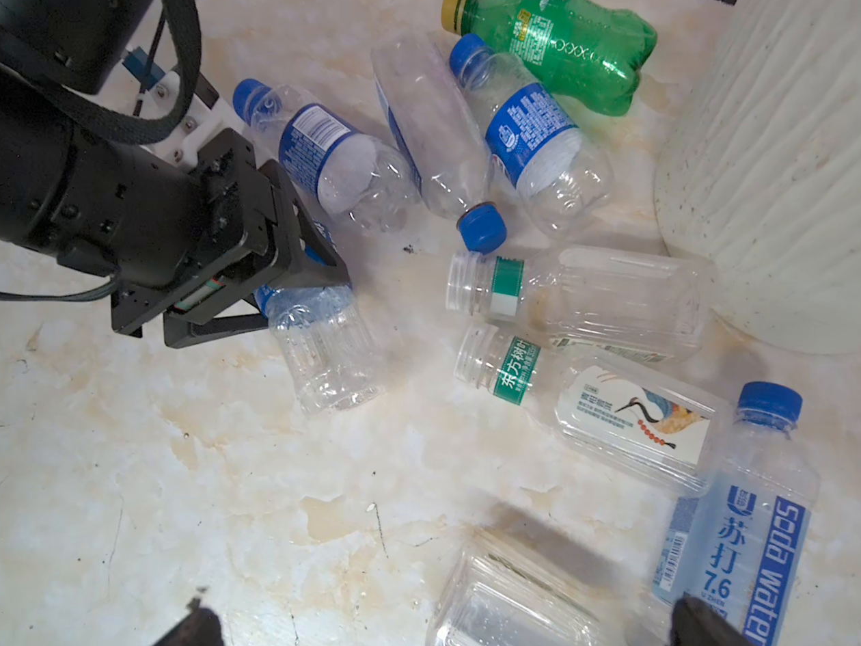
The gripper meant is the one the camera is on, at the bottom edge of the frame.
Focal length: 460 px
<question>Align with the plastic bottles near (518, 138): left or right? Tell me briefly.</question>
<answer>Right, I think.</answer>
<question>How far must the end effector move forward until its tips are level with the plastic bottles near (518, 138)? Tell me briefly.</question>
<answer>About 0.280 m.</answer>
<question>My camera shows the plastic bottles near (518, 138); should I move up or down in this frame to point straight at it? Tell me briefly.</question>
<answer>Nudge it up.</answer>
